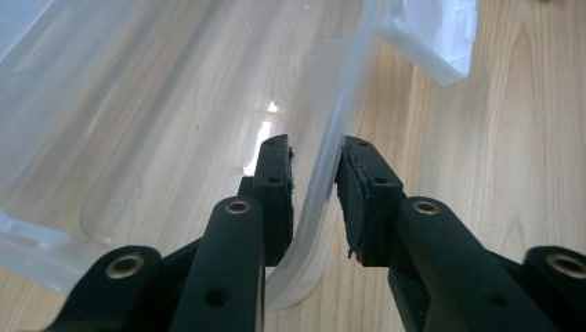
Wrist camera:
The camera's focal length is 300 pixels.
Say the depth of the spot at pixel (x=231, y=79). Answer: Maybe 240 mm.
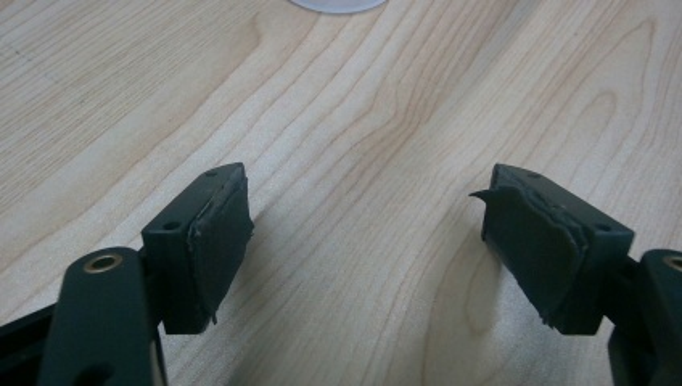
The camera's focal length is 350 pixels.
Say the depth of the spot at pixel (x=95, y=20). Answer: Maybe 144 mm.
